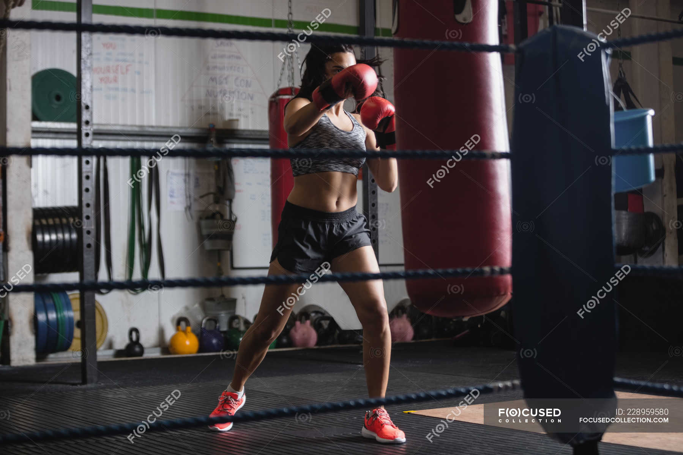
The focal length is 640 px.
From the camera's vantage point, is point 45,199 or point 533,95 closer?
point 533,95

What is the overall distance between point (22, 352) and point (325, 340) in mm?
2384

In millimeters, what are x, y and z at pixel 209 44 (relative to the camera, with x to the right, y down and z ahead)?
(-1189, -1651, 5802)

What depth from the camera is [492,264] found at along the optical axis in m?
1.85

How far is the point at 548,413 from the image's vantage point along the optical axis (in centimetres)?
115

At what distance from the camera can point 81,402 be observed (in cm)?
289

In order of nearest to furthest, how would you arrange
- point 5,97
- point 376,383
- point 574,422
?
point 574,422 → point 376,383 → point 5,97

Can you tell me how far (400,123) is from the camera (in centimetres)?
200

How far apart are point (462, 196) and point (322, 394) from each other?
1450mm

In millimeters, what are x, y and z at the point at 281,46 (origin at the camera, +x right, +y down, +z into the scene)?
(-567, -1709, 6079)

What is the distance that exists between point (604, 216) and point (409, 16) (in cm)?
109

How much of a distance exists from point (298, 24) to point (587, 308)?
557cm

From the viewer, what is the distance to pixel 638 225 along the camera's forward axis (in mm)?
4699

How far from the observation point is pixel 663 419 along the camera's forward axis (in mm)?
2226

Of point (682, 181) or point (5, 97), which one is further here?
point (682, 181)

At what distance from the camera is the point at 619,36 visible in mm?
5683

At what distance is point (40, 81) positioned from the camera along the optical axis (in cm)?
518

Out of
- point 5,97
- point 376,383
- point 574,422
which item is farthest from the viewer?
point 5,97

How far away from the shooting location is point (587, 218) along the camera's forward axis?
3.81 feet

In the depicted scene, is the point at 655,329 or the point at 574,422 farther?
the point at 655,329

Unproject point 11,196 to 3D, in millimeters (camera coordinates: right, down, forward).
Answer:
(-2317, -219, 4520)

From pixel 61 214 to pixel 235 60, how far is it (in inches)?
84.7

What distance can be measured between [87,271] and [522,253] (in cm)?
275
